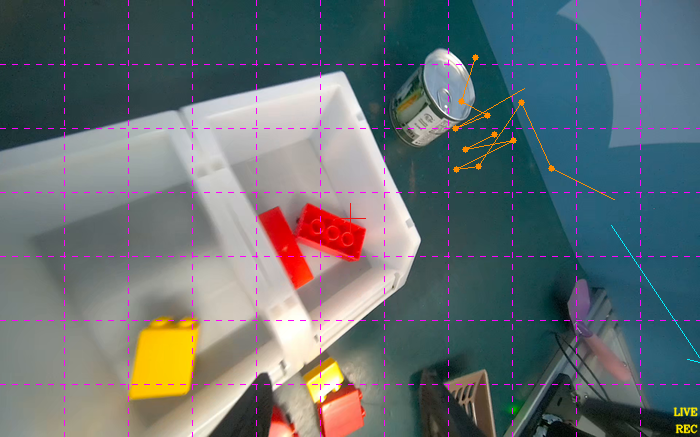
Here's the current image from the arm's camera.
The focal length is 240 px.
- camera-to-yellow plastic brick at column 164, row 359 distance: 15.6 cm.
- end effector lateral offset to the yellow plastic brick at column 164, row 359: Left: 11.5 cm.
